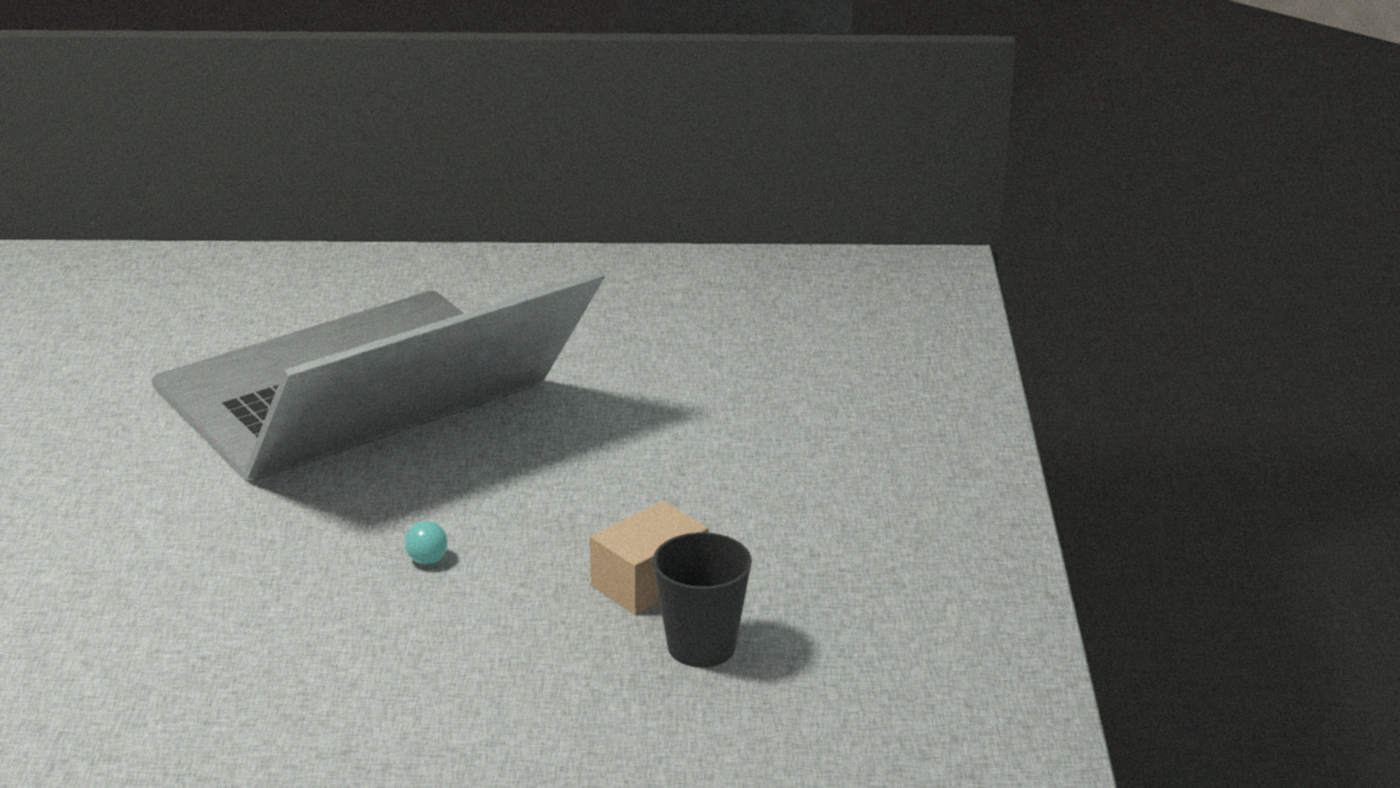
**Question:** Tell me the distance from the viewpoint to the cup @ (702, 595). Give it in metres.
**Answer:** about 1.99m

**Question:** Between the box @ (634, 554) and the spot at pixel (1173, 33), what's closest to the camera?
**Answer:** the box @ (634, 554)

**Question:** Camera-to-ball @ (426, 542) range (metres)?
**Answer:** about 2.15m

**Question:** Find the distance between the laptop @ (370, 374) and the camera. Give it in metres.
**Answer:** about 2.21m

